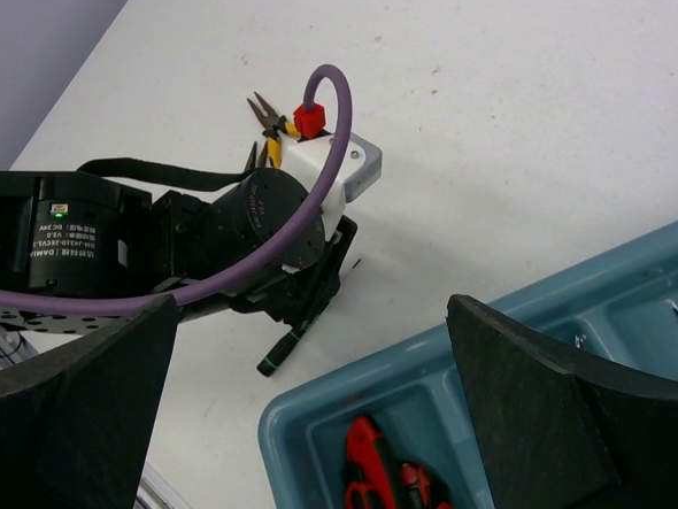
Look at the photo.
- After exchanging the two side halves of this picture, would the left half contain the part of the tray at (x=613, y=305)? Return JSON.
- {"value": "yes"}
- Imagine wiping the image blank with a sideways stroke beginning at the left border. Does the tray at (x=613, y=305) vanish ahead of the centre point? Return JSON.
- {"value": "no"}
